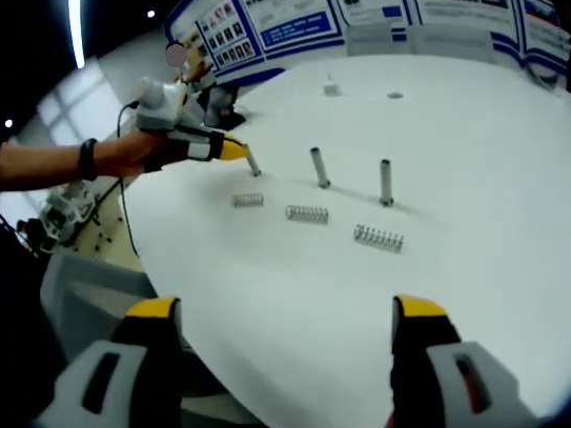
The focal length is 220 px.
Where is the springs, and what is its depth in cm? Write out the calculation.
Position in the image: (307, 214)
Endpoints: (286, 212), (328, 216)
Size in the image = √((328 − 286)² + (216 − 212)²) = 42 px
Physical size ≈ 5.4 cm
Depth = focal length × physical size ÷ size in the image = 220 × 5.4 ÷ 42 = 28.3 cm
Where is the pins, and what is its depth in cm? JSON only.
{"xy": [318, 167], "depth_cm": 27.7}
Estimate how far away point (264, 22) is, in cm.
211.5
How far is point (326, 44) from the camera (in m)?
1.974
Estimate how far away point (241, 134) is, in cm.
55.4
